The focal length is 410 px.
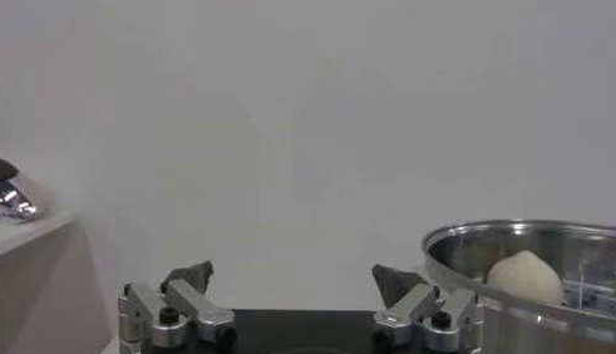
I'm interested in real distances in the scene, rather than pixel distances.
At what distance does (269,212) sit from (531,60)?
0.477m

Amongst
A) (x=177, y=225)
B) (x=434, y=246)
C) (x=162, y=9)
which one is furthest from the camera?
(x=177, y=225)

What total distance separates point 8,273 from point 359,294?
2.041 feet

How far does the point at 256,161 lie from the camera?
26.58 inches

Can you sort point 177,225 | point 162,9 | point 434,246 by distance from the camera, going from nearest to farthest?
1. point 434,246
2. point 162,9
3. point 177,225

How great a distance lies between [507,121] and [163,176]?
1.850 ft

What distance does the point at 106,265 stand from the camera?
69.8 centimetres

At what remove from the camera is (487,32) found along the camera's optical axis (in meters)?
0.652

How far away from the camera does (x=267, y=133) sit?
26.31 inches

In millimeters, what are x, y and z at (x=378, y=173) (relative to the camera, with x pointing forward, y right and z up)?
(684, 113, 5)

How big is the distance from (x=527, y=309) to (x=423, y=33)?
1.534ft

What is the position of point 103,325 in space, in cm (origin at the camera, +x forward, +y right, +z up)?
(71.9, -36.9, -26.7)

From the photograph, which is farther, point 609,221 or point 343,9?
point 609,221

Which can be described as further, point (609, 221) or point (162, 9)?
point (609, 221)

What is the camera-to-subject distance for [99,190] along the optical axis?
67.6 centimetres

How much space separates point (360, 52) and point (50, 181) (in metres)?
0.560

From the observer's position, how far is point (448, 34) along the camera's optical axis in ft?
2.136

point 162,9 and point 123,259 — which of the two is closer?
point 162,9

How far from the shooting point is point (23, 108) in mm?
651

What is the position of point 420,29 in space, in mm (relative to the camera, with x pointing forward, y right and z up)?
(649, 174, 229)

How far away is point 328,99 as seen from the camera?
26.05 inches

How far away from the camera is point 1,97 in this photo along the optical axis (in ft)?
2.122

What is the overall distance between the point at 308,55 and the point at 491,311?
0.458 metres
